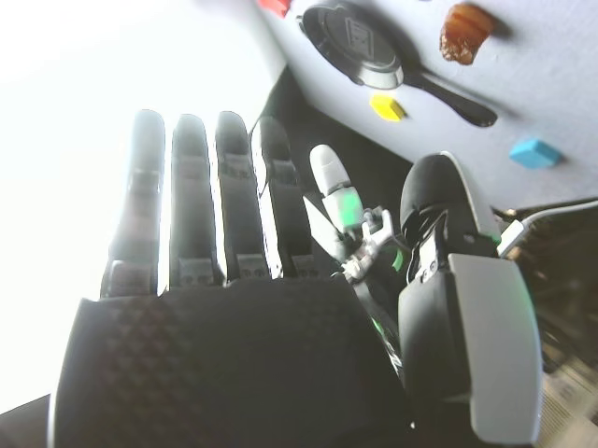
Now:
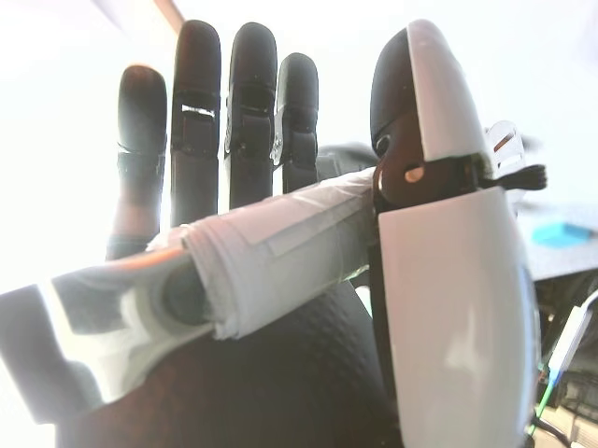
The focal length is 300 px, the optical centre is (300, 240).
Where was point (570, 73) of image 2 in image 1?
out of view
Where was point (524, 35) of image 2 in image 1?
out of view
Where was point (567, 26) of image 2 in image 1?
out of view
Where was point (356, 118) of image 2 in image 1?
out of view
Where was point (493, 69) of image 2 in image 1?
out of view
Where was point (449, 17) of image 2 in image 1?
out of view
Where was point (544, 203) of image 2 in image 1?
[523, 112]
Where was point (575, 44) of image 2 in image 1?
out of view
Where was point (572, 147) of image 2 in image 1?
[547, 46]
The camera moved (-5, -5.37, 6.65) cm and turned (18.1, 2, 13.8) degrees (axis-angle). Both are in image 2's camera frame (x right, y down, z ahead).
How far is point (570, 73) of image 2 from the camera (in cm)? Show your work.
Match in image 1: out of view, so can't triangulate
Depth by eye ~ 16.6 cm
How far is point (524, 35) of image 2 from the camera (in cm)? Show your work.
Match in image 1: out of view, so can't triangulate
Depth by eye ~ 15.4 cm
